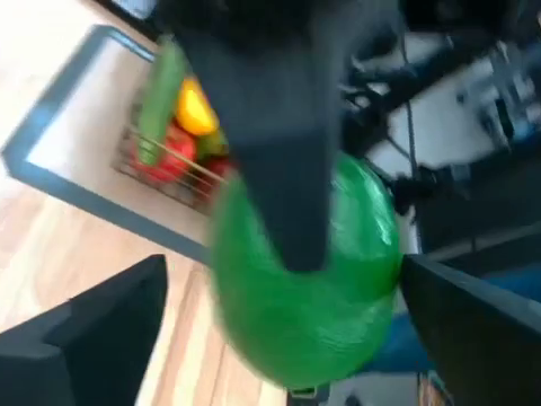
### If the image gets a direction arrow showing which way the gripper must move to reach the cucumber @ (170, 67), does it point right or left?
left

### Scanning the camera image from right to left, does the cucumber show up earlier than the gripper?
no

